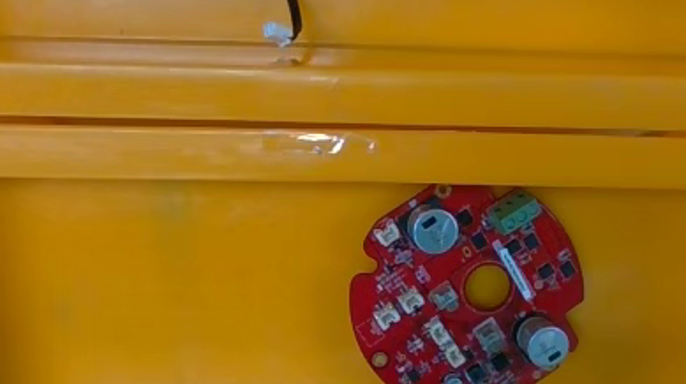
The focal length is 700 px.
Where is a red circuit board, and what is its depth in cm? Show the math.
Location: (418, 324)
Opposite edges: (351, 291), (575, 306)
Apparent size = √((575 − 351)² + (306 − 291)²) = 225 px
True size ≈ 8.8 cm
Distance = focal length × true size / apparent size = 700 × 8.8 / 225 = 27.4 cm
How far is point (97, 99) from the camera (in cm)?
18.9
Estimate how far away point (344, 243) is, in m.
0.27
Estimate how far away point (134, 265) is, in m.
0.27
